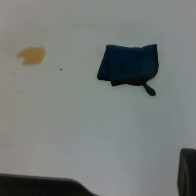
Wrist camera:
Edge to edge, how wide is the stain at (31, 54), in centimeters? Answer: Around 7.0 centimeters.
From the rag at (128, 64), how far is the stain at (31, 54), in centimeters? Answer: Around 24.3 centimeters.
